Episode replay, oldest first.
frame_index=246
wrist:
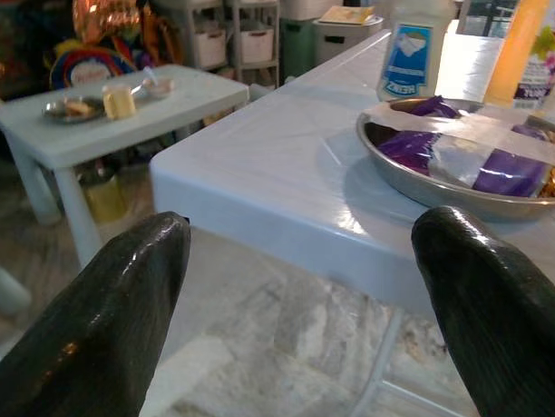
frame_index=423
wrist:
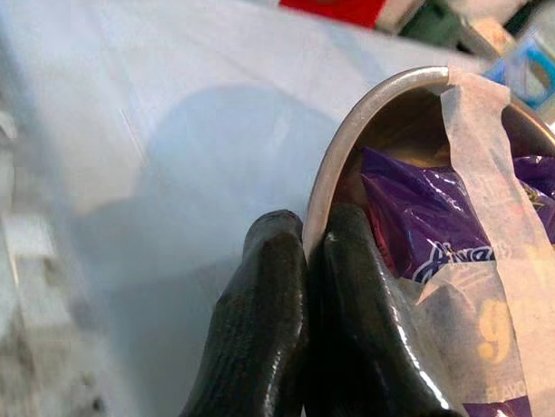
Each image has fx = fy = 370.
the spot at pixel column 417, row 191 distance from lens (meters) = 0.11
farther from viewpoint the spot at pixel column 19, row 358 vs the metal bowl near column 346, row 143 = spot at pixel column 19, row 358
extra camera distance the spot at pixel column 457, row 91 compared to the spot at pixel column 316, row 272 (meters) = 0.05
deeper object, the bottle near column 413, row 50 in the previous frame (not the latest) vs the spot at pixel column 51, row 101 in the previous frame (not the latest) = spot at pixel column 51, row 101 in the previous frame (not the latest)
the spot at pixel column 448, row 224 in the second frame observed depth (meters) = 0.11
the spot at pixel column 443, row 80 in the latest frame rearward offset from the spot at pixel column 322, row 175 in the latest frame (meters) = 0.03
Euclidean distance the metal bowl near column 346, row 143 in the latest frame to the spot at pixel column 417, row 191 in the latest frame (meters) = 0.03
